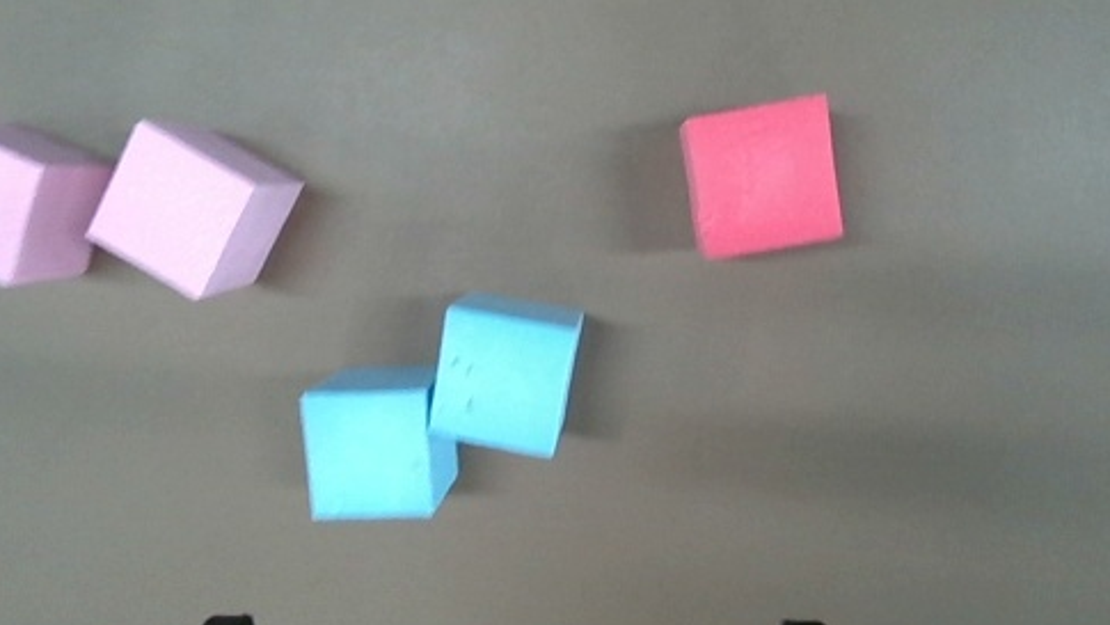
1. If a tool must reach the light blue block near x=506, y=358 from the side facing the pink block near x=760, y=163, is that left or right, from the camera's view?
right
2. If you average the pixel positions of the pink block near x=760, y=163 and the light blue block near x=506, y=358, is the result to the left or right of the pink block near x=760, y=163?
left
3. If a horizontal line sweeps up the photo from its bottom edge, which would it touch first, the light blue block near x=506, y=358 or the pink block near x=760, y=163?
the light blue block
